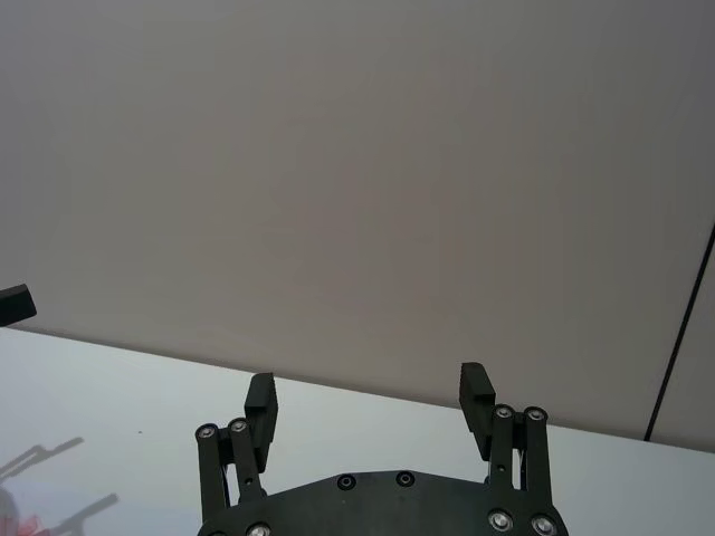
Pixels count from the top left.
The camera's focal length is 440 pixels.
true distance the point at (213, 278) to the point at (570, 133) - 13.9 inches.
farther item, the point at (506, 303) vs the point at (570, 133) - The point at (506, 303).
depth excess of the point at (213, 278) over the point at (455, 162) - 4.3 inches.
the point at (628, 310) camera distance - 14.0 inches.
